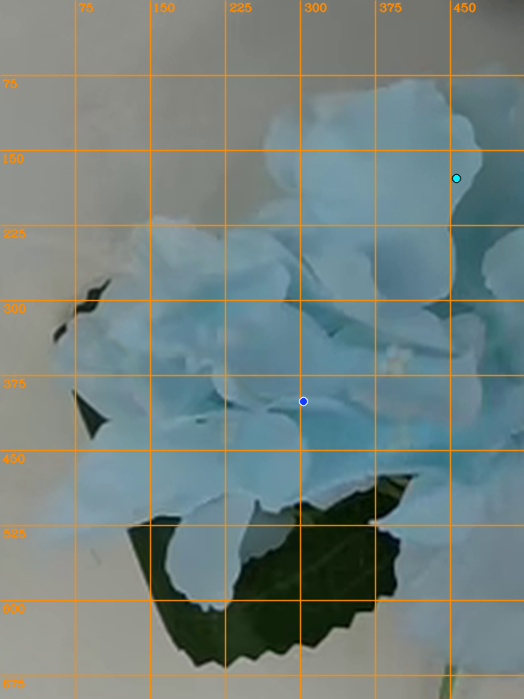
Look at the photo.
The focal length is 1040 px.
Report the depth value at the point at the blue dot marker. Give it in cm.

Somewhere near 15.8 cm.

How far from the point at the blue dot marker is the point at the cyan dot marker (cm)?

Around 4.2 cm, point to point.

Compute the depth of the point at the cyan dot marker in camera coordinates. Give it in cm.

It's roughly 16.3 cm from the lens.

